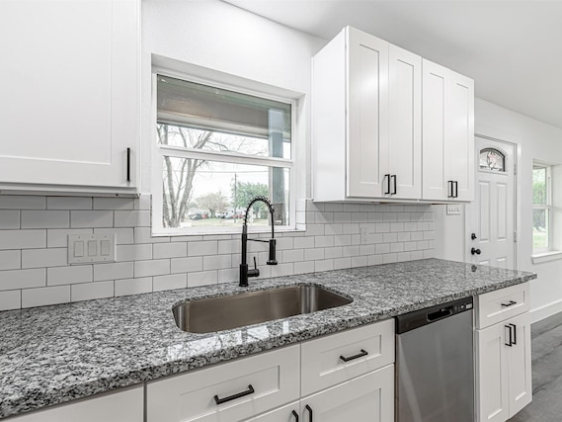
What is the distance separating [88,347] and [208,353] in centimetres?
36

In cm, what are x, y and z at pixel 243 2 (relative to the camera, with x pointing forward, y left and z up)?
(163, 21, 117)

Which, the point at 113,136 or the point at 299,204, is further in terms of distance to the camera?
the point at 299,204

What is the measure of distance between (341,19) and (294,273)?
158 cm

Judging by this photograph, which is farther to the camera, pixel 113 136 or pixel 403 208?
pixel 403 208

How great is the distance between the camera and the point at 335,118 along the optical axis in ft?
5.53

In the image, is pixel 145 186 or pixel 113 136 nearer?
pixel 113 136

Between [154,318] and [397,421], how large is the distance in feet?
3.53

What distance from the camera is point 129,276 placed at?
1.35 meters

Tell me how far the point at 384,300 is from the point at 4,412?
1246 mm

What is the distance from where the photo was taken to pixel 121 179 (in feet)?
3.39

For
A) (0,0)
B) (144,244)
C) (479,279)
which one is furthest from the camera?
(479,279)

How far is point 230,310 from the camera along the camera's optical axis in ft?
4.70

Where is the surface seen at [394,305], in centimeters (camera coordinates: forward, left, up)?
(122, -48, -40)

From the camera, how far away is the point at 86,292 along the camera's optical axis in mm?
1263

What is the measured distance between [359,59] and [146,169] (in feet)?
4.21

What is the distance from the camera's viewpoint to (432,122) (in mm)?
1919

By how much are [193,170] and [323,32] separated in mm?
1249

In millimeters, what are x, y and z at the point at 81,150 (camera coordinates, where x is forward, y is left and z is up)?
(978, 676, 204)

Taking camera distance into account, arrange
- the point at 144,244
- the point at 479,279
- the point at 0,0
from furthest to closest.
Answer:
1. the point at 479,279
2. the point at 144,244
3. the point at 0,0

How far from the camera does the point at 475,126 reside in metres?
2.94

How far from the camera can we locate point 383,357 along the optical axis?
1.19 m

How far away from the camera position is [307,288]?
1.62m
